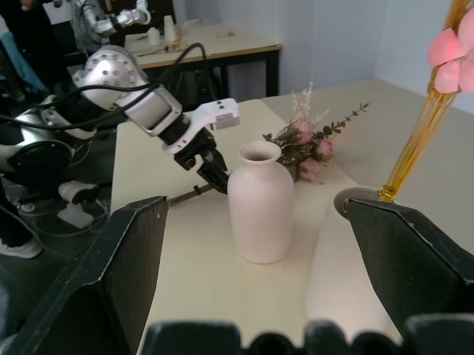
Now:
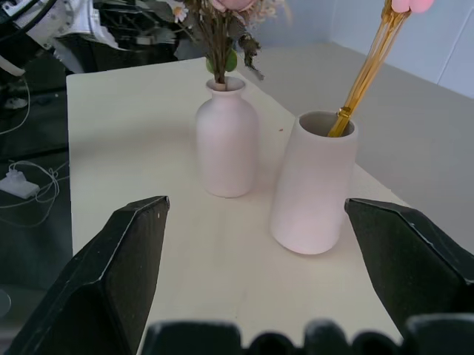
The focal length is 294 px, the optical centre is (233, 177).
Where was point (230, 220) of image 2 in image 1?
[264, 287]
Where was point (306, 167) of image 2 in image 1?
[344, 254]
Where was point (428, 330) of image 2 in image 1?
on the gripper
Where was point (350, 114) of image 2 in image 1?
[394, 194]
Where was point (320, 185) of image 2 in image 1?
[359, 273]
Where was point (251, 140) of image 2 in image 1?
[287, 206]
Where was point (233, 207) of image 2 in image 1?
[268, 272]
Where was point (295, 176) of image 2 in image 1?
[332, 260]
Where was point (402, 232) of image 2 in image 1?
on the gripper
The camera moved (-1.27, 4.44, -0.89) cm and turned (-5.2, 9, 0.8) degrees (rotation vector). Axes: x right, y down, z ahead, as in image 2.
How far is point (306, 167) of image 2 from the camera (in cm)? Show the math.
Same point in image 1: (344, 254)
Lens distortion: small
With the camera's turn undone = (344, 254) rotated by (5.2, -9, -0.8) degrees = (293, 222)
Shift in y = 222 - 167 = 55 px
Pixels from centre = 222 - 177 = 45 px
Depth = (focal length × move down - pixels from centre × move ahead) / shift = (294 × 4.44 - 45 × (-0.89)) / 55 = (1305.36 - (-40.05)) / 55 = 1345.41 / 55 = 24.5 cm
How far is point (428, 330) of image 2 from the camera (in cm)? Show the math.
Same point in image 1: it moves with the camera, so can't triangulate
Depth ≈ 4.9 cm
